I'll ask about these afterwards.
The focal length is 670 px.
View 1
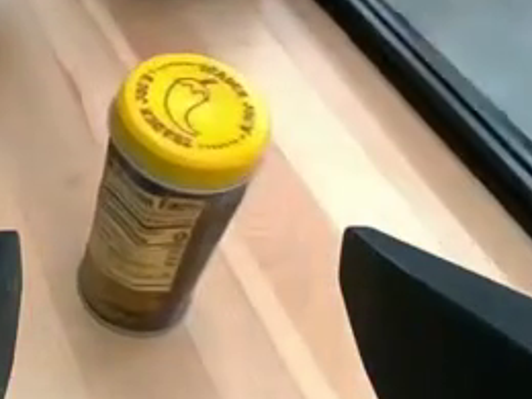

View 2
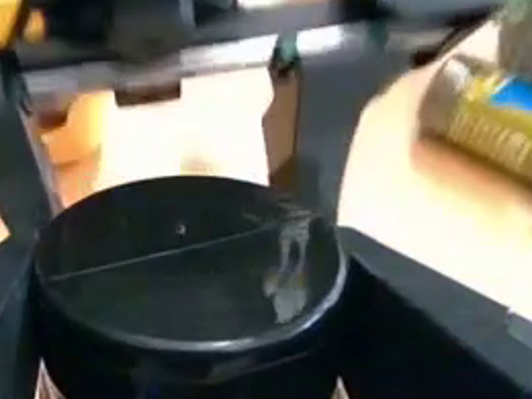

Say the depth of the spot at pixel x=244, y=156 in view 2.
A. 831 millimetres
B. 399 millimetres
B.
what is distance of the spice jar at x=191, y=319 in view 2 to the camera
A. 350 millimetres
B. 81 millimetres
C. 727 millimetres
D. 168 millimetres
B.
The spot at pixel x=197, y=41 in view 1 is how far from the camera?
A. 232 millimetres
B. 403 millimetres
B.
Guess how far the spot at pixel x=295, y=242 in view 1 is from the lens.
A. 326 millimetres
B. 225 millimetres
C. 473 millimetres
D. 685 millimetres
A.
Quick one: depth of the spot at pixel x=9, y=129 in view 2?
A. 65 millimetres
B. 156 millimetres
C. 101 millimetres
B.
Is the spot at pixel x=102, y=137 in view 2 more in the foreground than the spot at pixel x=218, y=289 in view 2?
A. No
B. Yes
A.
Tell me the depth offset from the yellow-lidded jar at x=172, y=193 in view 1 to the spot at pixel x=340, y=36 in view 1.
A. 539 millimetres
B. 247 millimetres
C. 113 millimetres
B.
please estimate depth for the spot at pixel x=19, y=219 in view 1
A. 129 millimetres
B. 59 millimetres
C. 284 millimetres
C.
